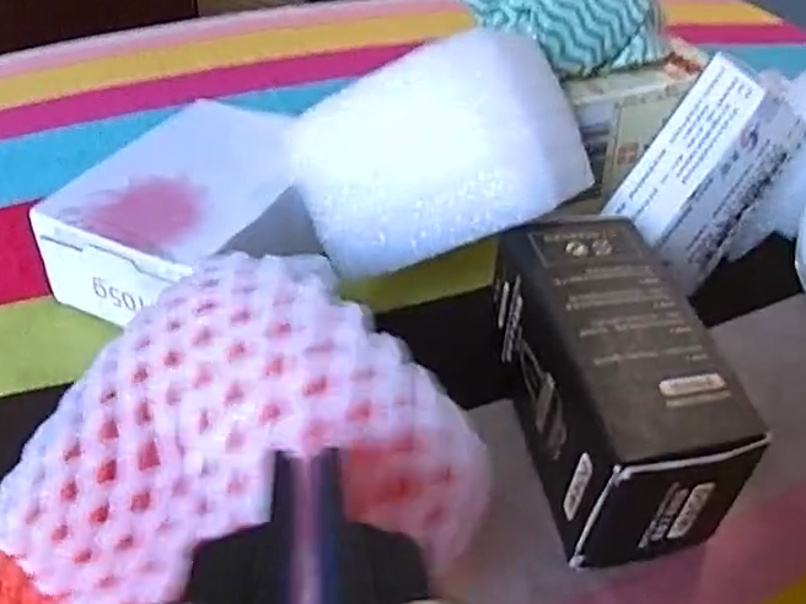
### Quick one: the white foam block seen at x=434, y=170 wider than 10cm?
No

### In the wrist camera image, does the black carton seen at x=630, y=391 need to be moved right or left to be at the white box seen at x=164, y=219?
Left

### To reach the white box seen at x=164, y=219, which way would the white foam block seen at x=434, y=170 need to slide across the image, right or left?
Left

### As seen in the frame, should the black carton seen at x=630, y=391 be carried up or down to reach the white foam block seen at x=434, y=170?
Up

